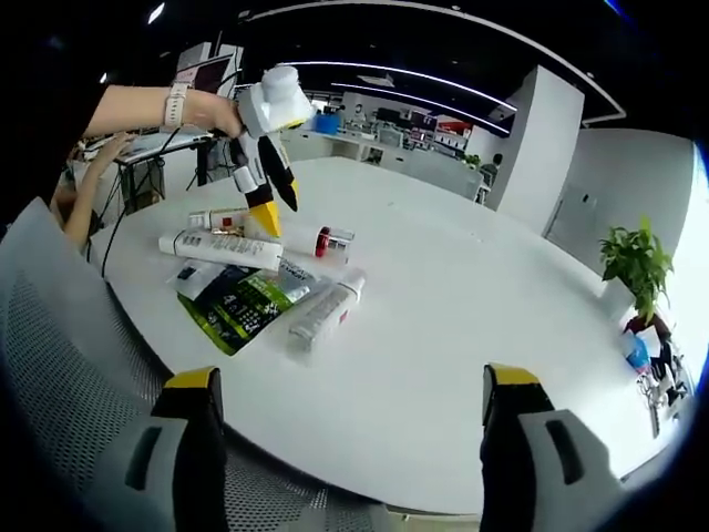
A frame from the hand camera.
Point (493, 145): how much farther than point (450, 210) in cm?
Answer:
347 centimetres
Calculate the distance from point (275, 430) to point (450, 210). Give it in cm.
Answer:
78 centimetres
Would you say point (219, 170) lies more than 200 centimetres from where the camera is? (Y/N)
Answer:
Y
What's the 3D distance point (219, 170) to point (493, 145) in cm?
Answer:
564 centimetres
